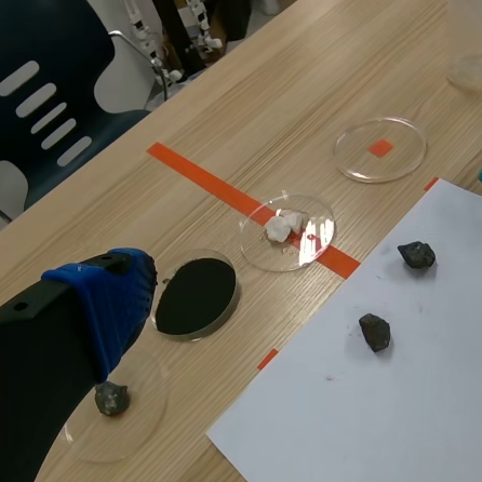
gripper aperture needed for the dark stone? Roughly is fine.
1 inch
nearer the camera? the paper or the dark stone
the paper
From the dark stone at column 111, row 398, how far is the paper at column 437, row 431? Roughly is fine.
9 inches
